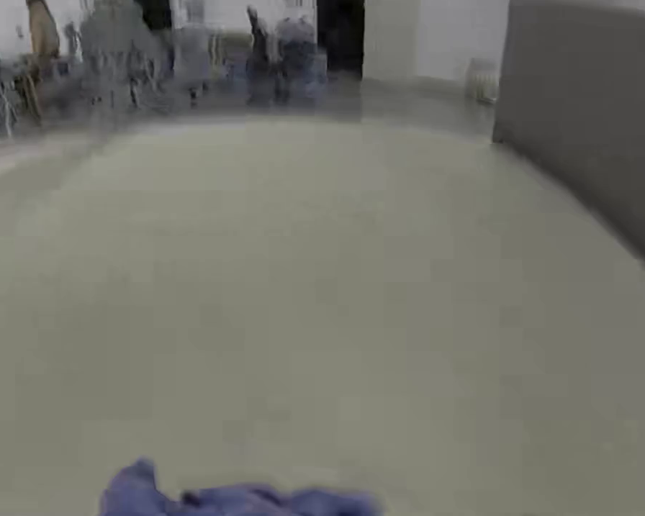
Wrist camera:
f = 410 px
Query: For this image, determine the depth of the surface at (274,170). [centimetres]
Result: 79.5
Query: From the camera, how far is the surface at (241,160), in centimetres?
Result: 86.3
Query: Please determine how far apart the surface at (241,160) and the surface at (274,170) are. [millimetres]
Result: 110
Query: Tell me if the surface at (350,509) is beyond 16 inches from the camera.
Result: no
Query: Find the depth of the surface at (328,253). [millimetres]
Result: 521
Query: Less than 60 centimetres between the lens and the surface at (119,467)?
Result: yes
